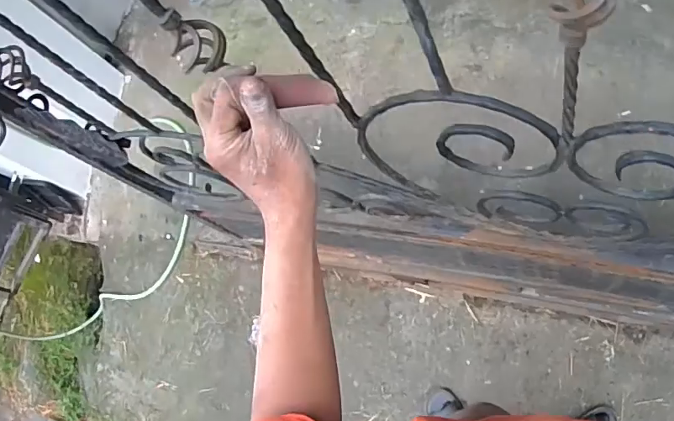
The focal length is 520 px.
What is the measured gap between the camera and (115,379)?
193.8 cm

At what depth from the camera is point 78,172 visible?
2119mm

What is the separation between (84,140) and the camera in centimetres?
80.8

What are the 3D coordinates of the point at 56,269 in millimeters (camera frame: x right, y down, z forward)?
(-1469, 241, 2380)

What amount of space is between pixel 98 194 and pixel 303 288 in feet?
6.460

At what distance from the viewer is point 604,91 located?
4.174 feet

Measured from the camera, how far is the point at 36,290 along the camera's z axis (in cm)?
246.2

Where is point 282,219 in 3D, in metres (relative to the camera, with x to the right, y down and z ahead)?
(-0.040, 0.006, 0.382)

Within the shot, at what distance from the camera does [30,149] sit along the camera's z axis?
248.7 cm

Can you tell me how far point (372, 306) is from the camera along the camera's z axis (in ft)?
4.977

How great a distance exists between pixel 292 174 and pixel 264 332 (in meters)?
0.132

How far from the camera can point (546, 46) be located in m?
1.368

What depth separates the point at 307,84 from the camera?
0.372 metres

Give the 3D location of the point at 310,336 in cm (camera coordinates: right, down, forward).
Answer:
(-2.3, 10.1, 41.1)
